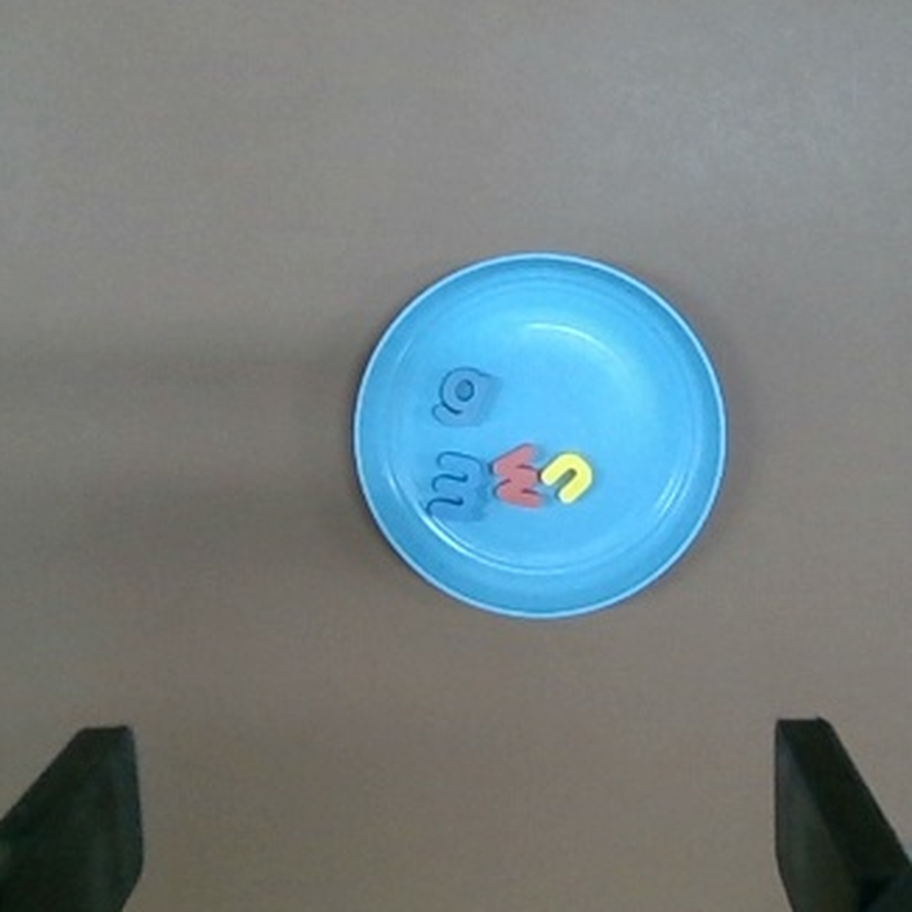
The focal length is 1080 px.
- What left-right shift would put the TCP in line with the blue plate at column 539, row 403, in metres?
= 0.020 to the right
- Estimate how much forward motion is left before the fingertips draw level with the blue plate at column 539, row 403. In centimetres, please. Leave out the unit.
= 42.4
